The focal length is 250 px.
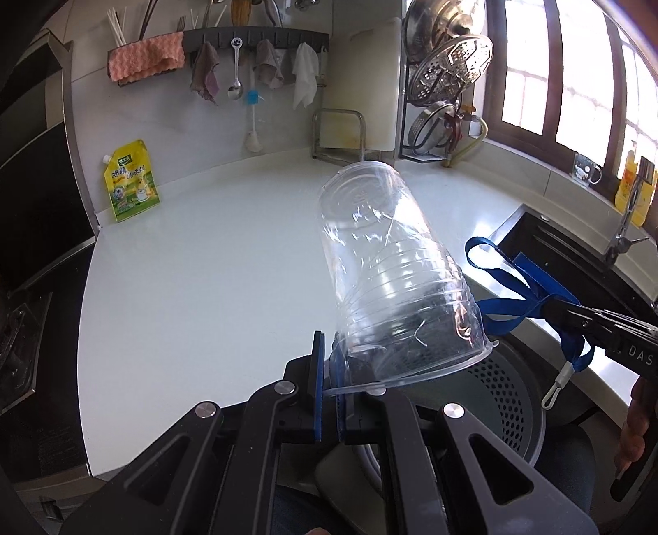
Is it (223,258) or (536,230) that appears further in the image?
(536,230)

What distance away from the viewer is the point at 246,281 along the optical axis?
0.293m

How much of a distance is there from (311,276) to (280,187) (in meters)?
0.324

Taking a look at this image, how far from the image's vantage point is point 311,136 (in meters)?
0.719

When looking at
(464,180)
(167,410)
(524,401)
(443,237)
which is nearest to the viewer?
(167,410)

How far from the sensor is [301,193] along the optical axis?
511 millimetres

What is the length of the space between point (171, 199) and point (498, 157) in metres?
0.986

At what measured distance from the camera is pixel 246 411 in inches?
2.56

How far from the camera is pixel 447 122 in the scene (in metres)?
0.524

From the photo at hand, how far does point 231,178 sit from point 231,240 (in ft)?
1.121

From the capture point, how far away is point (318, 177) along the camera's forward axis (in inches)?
23.42

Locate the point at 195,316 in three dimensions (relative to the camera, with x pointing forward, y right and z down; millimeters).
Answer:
(246, -146, 45)

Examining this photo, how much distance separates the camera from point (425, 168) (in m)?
0.731

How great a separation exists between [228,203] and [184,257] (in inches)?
7.38

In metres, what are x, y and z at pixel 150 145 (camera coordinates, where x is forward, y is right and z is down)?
(0.440, -0.435, -0.315)

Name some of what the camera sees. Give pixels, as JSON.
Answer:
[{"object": "clear plastic cup", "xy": [391, 268]}]

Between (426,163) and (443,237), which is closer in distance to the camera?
(443,237)

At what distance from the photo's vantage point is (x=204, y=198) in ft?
1.673
